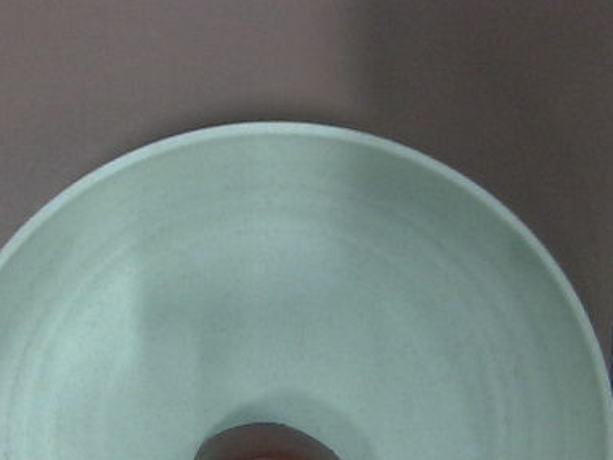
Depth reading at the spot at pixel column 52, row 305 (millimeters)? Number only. 221
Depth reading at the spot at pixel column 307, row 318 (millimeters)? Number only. 235
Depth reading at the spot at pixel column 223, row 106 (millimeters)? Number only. 232
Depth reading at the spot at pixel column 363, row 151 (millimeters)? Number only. 213
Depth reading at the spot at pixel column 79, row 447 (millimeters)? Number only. 229
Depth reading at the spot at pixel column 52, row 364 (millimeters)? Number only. 225
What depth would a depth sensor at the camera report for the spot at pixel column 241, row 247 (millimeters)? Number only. 231
